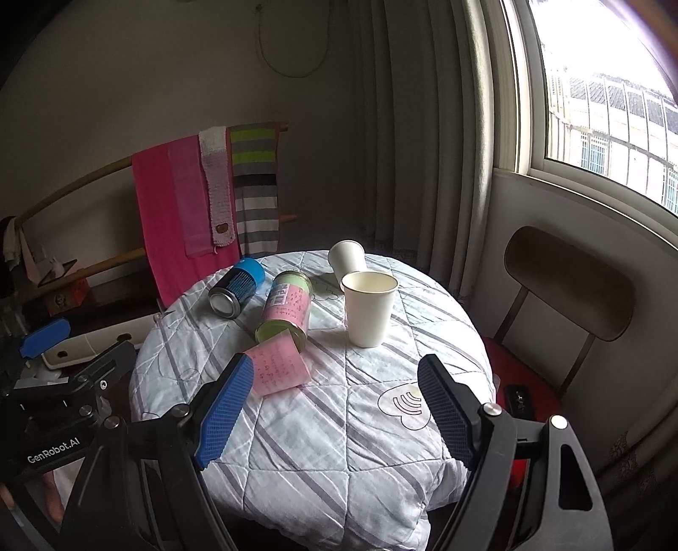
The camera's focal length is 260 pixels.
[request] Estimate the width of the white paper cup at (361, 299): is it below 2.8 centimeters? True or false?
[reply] False.
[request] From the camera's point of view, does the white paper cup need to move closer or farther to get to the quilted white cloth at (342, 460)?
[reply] Closer.
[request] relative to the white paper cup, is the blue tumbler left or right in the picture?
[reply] Left.
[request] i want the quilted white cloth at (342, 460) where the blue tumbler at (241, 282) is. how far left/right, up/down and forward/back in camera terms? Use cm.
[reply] 16.4 centimeters to the left, then 17.6 centimeters up, then 20.9 centimeters forward.
